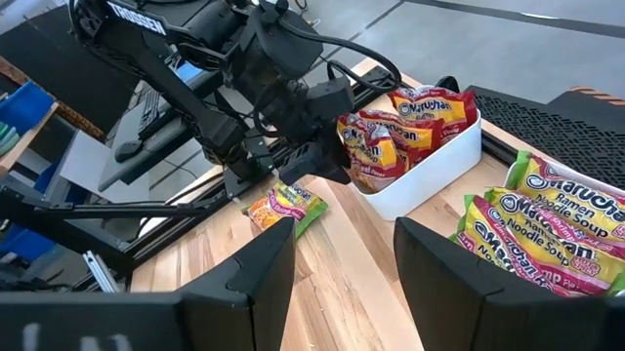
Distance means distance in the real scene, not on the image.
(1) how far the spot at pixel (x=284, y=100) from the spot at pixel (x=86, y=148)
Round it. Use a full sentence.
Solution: Going straight from the spot at pixel (x=284, y=100) to the spot at pixel (x=86, y=148) covers 3.1 m.
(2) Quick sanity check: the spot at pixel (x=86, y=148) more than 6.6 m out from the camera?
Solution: no
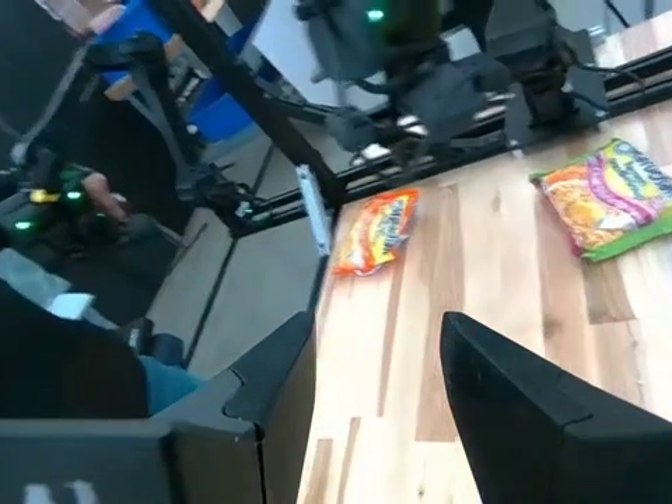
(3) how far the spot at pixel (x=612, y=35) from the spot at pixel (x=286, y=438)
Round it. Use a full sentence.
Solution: Going straight from the spot at pixel (x=612, y=35) to the spot at pixel (x=286, y=438) covers 0.8 m.
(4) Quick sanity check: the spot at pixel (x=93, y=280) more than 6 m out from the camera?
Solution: no
